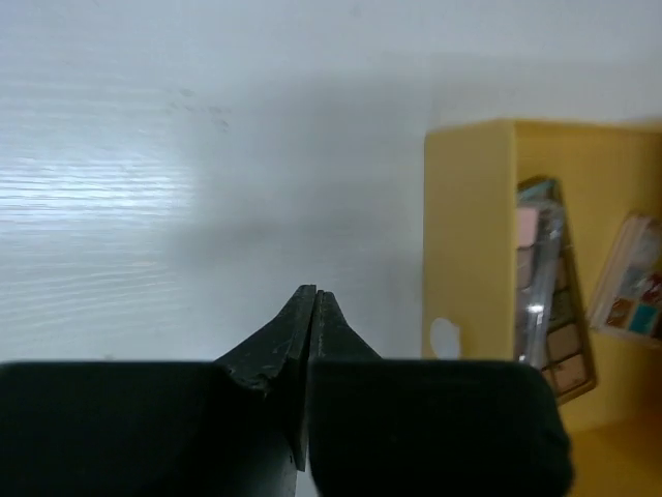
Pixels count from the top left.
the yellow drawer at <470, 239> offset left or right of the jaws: 2.4 inches right.
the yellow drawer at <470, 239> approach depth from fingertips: 1.0 inches.
